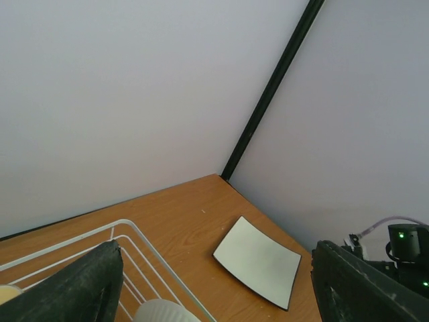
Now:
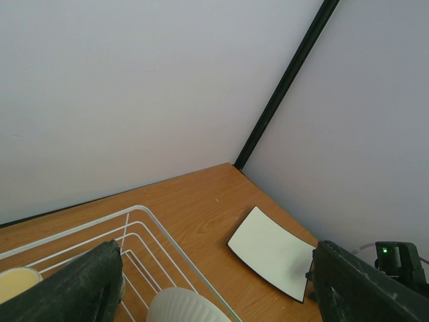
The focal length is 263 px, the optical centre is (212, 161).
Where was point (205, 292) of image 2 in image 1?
[191, 303]
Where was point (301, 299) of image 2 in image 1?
[286, 307]
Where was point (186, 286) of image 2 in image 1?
[170, 298]
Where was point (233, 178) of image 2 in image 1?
[220, 189]
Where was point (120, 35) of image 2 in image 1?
[102, 57]
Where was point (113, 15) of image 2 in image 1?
[95, 38]
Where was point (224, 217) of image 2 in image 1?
[210, 228]
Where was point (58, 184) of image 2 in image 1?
[43, 200]
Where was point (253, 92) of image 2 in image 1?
[236, 105]
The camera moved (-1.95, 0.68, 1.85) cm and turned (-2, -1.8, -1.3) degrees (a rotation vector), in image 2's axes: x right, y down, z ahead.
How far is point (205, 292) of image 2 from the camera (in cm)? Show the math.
Match in image 1: (191, 303)
Lens distortion: small
Without the rotation = (191, 303) rotated by (2, 1.8, 1.3) degrees = (197, 291)
Parallax in x = 197 - 205 = -8 px, too small to triangulate
Depth by eye: about 53.8 cm
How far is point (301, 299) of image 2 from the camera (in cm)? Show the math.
Match in image 1: (286, 307)
Lens distortion: small
Without the rotation = (286, 307) rotated by (2, 1.8, 1.3) degrees = (290, 298)
Parallax in x = 290 - 301 = -11 px
Pixels from centre = 290 - 212 = 78 px
Depth = (focal length * move right - pixels from centre * move ahead) / parallax = (263 * (-1.95) - 78 * 1.85) / (-11) = (-512.85 - 144.3) / (-11) = -657.15 / (-11) = 59.7 cm
